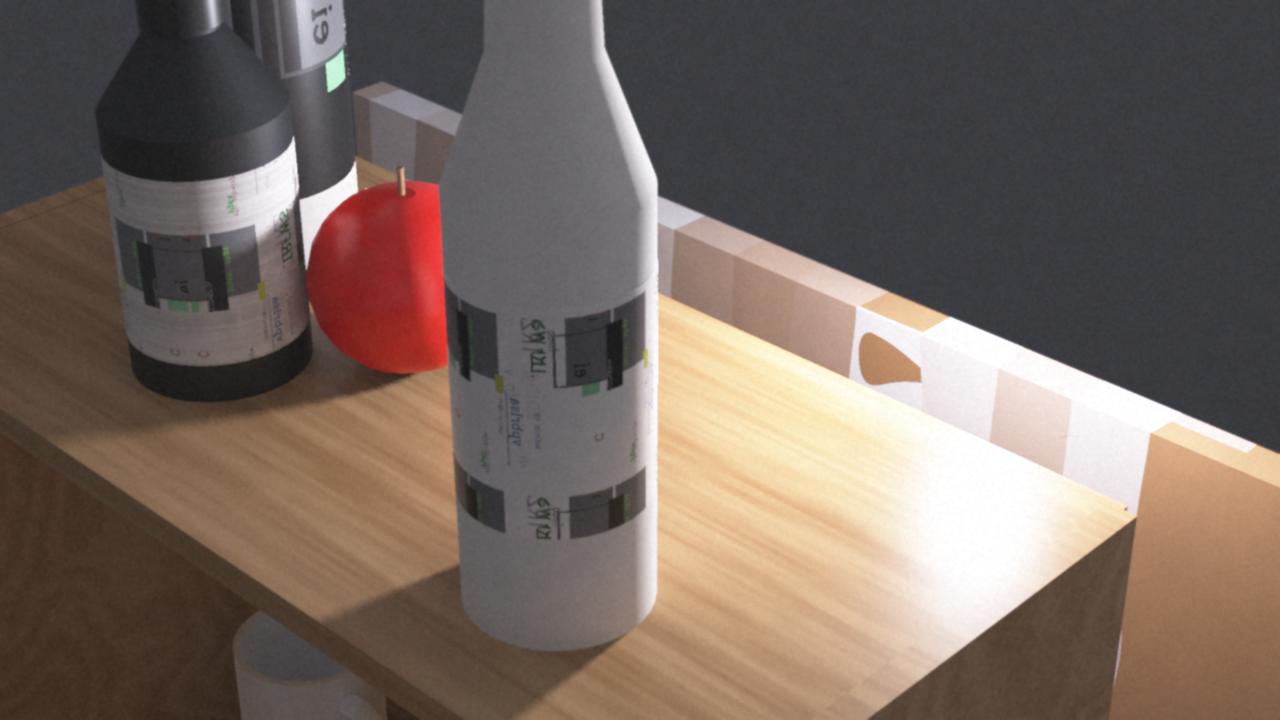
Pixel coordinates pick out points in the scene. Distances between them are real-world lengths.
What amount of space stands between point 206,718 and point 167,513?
0.393 metres

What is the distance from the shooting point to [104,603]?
3.206 feet

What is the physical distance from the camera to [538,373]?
22.70 inches

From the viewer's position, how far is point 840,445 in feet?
2.366

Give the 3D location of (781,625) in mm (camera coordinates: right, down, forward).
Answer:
(42, 80, 635)

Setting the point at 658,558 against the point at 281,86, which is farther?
the point at 281,86

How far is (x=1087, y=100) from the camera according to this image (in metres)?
3.897

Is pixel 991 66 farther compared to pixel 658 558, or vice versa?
pixel 991 66

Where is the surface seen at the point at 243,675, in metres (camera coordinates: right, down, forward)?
(-0.182, 0.145, 0.971)

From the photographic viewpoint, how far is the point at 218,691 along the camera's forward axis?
1.053 m

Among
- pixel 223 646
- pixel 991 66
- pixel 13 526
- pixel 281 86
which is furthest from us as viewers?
pixel 991 66

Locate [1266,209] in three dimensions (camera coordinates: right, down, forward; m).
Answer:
(1.038, -0.249, 3.505)

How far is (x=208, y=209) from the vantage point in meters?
0.709

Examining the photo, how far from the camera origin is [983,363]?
2.815 ft

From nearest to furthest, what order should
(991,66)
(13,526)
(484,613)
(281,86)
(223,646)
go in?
(484,613) < (281,86) < (13,526) < (223,646) < (991,66)

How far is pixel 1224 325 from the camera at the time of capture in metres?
3.168

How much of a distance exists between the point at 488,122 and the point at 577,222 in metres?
0.035

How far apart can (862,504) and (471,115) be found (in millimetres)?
208

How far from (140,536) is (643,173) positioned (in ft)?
1.601

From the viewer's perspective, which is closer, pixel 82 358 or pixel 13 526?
pixel 82 358

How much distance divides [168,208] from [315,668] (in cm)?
38.4

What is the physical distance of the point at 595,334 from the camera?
574mm
